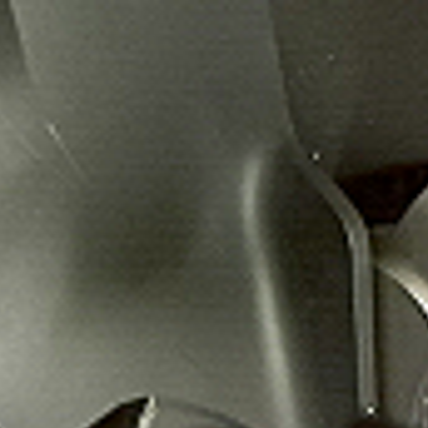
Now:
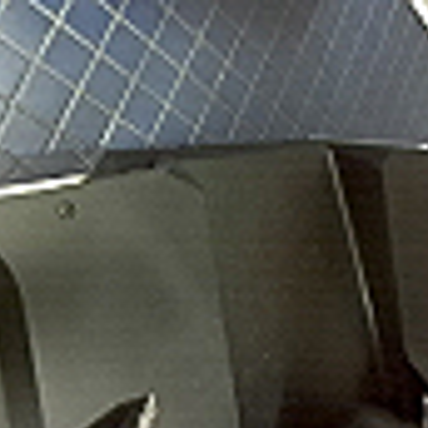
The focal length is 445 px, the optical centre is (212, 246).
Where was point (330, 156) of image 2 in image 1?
out of view
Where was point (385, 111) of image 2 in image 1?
out of view
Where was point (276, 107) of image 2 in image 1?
out of view
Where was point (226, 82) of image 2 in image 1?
out of view
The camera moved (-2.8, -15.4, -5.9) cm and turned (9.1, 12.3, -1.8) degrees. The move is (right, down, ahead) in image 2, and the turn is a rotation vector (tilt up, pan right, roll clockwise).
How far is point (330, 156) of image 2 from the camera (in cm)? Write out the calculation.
In image 1: out of view, so can't triangulate
Depth: about 43.9 cm
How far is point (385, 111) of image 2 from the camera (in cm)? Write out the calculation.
In image 1: out of view, so can't triangulate
Depth: about 82.3 cm
